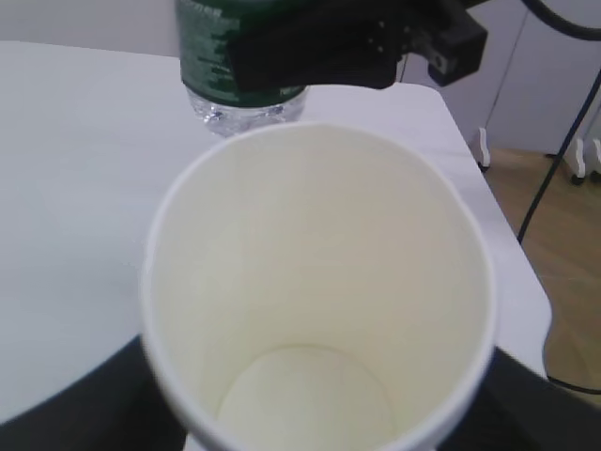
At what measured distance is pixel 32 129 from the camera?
0.400m

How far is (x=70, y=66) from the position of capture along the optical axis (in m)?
0.523

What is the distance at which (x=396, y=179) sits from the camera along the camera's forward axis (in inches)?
4.20

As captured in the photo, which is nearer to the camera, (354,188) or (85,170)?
(354,188)

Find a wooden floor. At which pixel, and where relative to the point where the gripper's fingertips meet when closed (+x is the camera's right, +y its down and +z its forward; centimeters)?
(563,255), offset (78.1, 10.2, 126.7)

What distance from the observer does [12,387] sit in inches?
8.16

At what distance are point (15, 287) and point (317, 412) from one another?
19.7 cm

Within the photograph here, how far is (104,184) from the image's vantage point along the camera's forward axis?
343mm

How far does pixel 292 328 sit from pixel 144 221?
0.196m

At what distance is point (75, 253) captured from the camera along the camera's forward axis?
0.922 ft

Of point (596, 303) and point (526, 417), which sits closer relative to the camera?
point (526, 417)

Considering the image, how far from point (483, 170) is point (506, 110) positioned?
0.222 meters

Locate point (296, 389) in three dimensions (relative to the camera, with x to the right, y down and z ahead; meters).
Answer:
(-0.001, 0.056, 0.146)

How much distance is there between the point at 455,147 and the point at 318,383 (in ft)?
1.167

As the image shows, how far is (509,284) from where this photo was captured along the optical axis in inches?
11.91

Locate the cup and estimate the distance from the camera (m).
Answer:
(320, 283), 0.135 m

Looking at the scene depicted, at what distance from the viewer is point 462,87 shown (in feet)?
5.167

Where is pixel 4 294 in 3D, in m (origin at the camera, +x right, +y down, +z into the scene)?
(-0.159, 0.045, 0.250)

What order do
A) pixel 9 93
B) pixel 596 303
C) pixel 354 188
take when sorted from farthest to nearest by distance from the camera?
1. pixel 596 303
2. pixel 9 93
3. pixel 354 188
